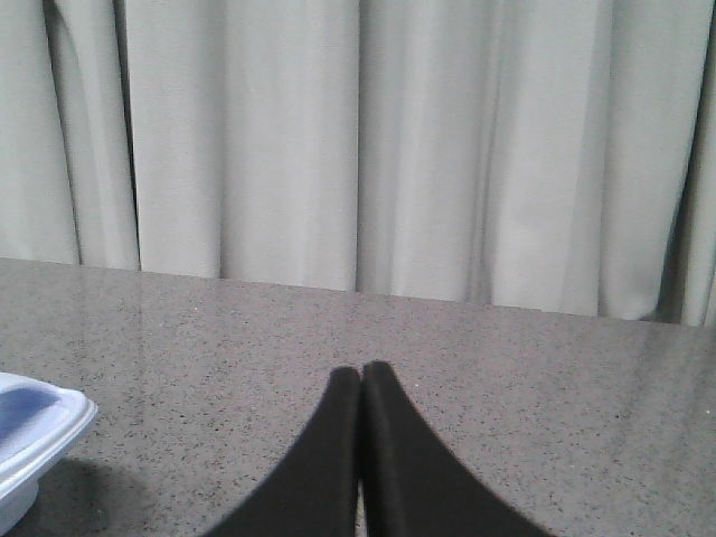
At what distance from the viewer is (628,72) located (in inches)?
23.42

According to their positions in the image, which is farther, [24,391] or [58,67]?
[58,67]

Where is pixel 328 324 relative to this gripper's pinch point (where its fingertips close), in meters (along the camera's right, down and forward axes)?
(-0.036, 0.040, 0.457)

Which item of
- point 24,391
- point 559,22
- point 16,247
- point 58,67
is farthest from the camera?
point 16,247

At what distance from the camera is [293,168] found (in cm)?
64.2

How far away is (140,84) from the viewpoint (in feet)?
1.982

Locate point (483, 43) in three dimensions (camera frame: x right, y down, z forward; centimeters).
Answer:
(13.3, -23.3, 60.2)

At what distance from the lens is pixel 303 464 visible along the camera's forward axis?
0.253 feet

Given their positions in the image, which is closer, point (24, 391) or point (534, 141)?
point (24, 391)

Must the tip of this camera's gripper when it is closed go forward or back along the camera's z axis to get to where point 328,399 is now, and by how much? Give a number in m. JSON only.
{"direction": "back", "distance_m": 0.021}

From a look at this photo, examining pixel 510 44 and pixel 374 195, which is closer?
pixel 510 44

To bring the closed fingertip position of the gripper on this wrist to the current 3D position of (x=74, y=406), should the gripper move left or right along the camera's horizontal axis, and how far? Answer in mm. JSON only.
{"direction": "left", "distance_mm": 144}

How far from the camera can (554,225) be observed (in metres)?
0.636

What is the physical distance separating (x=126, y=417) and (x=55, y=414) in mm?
136

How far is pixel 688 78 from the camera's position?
0.600 metres

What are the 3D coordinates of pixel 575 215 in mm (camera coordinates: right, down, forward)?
(244, -47, 630)

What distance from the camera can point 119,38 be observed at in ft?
2.003

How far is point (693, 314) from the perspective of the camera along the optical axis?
68.5 centimetres

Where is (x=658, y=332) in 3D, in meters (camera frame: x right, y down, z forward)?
(0.336, 0.086, 0.628)

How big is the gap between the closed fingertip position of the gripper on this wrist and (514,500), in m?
0.285

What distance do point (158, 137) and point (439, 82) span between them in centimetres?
32.0

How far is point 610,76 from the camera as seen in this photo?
0.594 metres

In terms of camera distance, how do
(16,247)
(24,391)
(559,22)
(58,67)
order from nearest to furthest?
(24,391) → (559,22) → (58,67) → (16,247)

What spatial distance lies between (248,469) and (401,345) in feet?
0.724

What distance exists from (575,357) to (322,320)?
260 millimetres

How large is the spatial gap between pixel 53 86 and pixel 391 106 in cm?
38.2

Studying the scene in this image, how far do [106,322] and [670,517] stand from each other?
0.494m
